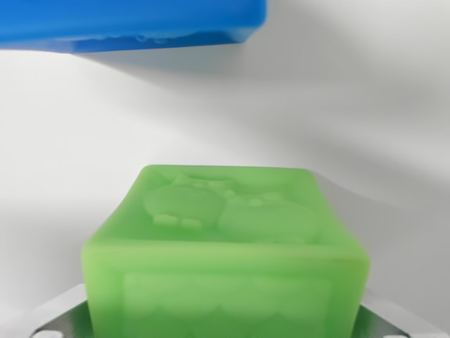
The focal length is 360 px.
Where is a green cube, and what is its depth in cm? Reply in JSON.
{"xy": [208, 251], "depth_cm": 6.9}
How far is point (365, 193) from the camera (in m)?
0.118
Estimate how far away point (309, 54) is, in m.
0.106
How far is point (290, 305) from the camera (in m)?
0.074
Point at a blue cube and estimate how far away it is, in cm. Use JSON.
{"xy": [65, 26], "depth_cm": 5.7}
